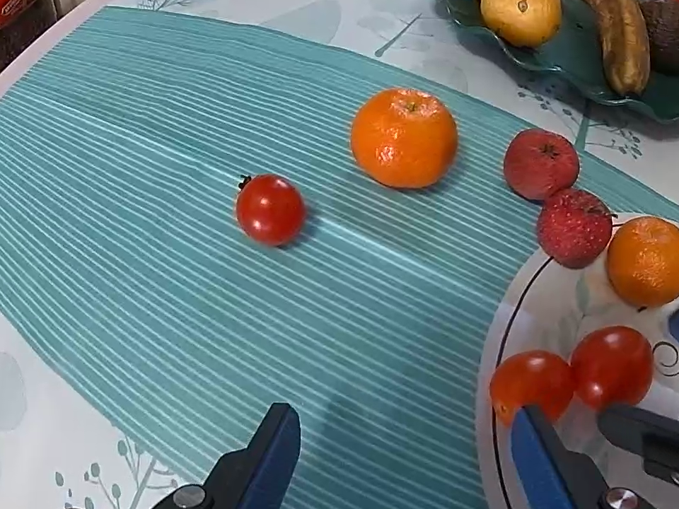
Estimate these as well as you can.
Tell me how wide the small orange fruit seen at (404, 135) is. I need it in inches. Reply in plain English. The width of the small orange fruit seen at (404, 135) is 1.7 in.
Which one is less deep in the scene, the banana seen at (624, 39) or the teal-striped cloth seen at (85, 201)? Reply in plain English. Between the teal-striped cloth seen at (85, 201) and the banana seen at (624, 39), the nearer to the camera turns out to be the teal-striped cloth.
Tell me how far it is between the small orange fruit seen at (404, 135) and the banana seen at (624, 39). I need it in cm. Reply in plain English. Straight-line distance, the small orange fruit seen at (404, 135) to the banana seen at (624, 39): 17.9 cm.
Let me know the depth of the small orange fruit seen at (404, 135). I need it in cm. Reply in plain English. In camera coordinates, the small orange fruit seen at (404, 135) has a depth of 16.1 cm.
